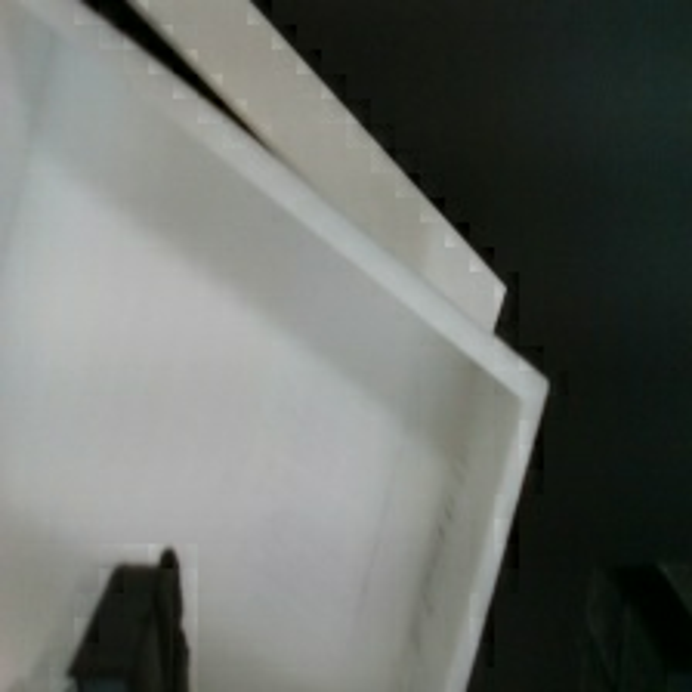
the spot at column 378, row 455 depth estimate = 127 millimetres
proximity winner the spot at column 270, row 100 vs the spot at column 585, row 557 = The spot at column 270, row 100
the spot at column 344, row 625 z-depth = 130 millimetres
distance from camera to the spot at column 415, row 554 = 128 millimetres
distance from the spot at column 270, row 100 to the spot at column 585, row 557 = 193 millimetres
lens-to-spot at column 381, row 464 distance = 127 millimetres
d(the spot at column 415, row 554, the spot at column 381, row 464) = 16 millimetres
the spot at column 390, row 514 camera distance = 128 millimetres
